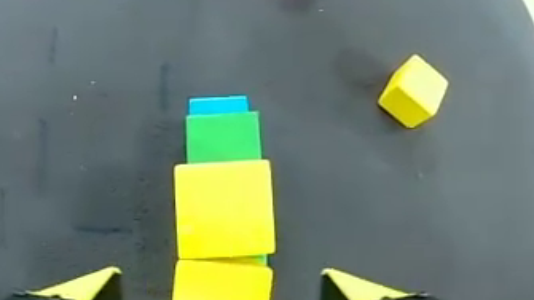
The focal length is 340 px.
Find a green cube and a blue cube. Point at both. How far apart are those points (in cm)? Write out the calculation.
Green cube: at (223, 136), depth ≈ 14.0 cm
Blue cube: at (217, 104), depth ≈ 17.2 cm
Offset in the image plane ≈ 1.8 cm
Depth offset = 17.2 − 14.0 = 3.2 cm
Straight-line distance = √(offset in the image plane² + depth offset²) = √(1.8² + 3.2²) = 3.7 cm
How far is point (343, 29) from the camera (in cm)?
21.8
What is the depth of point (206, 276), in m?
0.103
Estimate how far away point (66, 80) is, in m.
0.211
